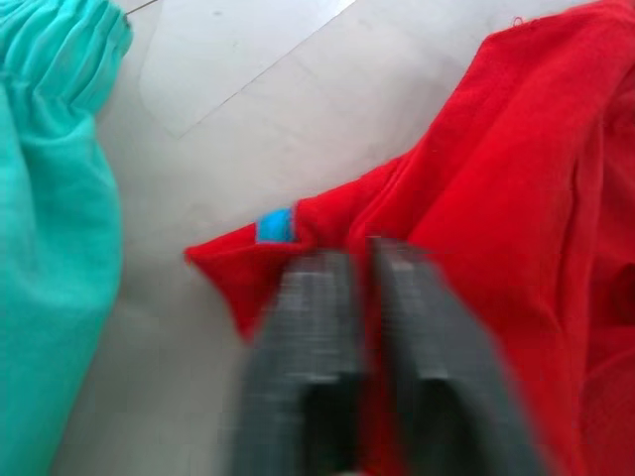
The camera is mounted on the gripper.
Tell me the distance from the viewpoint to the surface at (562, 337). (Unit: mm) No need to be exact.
90

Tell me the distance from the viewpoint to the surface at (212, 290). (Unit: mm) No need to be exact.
102

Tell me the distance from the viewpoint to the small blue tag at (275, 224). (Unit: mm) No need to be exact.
99

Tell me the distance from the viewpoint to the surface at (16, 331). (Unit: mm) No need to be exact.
66

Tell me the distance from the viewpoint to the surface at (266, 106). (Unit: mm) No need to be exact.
124

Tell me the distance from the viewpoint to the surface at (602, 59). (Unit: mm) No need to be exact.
112

